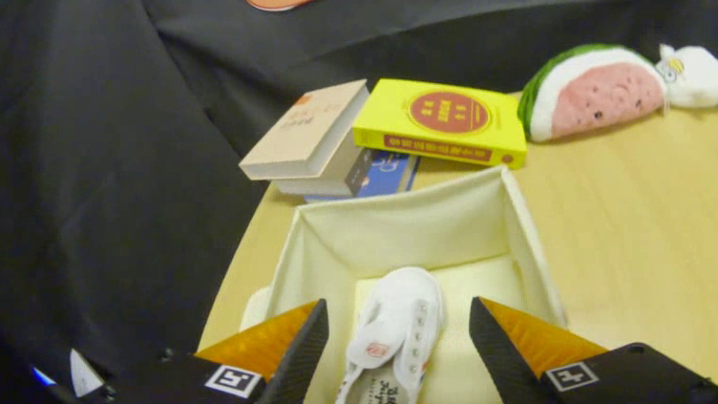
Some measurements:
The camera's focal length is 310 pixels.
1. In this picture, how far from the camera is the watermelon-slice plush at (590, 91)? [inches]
15.9 inches
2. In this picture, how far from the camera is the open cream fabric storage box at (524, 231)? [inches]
7.7 inches
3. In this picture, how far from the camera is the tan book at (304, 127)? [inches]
20.1 inches
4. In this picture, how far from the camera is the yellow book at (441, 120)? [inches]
18.4 inches
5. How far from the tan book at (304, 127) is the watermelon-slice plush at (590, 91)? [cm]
48.1 centimetres
